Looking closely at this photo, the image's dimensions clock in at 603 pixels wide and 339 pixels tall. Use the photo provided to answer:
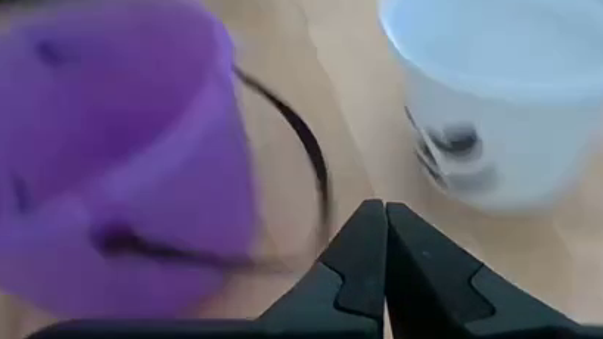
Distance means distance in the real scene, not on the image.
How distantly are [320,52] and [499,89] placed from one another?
25.2cm

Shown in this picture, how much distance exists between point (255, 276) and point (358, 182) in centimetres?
9.4

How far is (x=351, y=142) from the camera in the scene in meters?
0.36

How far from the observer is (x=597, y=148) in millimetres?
313

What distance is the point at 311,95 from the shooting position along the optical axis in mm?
402

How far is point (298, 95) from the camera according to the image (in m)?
0.41

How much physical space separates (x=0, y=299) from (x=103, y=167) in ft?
0.34

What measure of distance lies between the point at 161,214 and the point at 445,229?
0.17 meters

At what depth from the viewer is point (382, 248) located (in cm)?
8.1

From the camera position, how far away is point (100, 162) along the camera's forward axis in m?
0.36

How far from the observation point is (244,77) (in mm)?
424

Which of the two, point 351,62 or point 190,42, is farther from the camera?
point 351,62

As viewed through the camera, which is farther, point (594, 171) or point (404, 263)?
point (594, 171)

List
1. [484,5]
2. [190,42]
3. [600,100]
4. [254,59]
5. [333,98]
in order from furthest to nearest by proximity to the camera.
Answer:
1. [254,59]
2. [333,98]
3. [484,5]
4. [190,42]
5. [600,100]

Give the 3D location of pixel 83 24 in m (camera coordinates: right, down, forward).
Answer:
(-0.134, -0.090, 0.300)

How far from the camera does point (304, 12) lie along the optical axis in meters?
0.48

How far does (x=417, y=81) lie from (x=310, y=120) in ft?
0.50

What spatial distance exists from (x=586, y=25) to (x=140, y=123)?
1.004 feet

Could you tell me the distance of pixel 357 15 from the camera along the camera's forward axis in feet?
1.52

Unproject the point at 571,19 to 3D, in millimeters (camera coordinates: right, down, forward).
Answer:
(174, -96, 288)

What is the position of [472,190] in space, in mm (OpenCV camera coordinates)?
(106, 13, 289)

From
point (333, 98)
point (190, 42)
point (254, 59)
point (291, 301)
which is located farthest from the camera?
point (254, 59)

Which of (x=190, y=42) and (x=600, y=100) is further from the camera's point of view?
(x=190, y=42)
